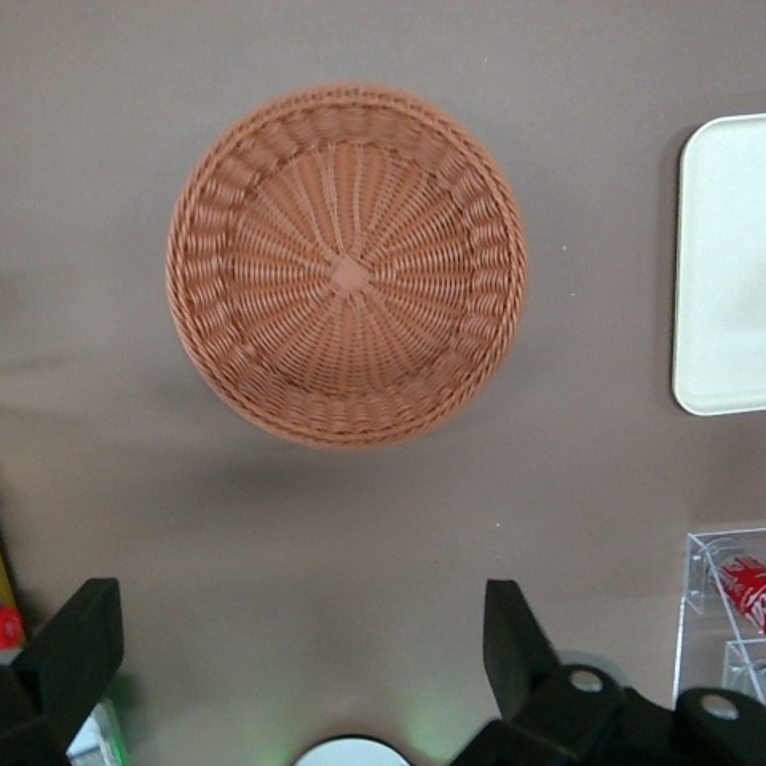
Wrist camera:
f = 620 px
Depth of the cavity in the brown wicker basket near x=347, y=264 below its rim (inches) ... 1.8 inches
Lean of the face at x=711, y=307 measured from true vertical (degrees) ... 90°
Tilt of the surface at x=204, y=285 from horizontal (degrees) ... 57°
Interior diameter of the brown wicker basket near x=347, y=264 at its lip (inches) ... 10.8 inches
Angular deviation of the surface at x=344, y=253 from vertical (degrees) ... 88°
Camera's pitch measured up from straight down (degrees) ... 14°
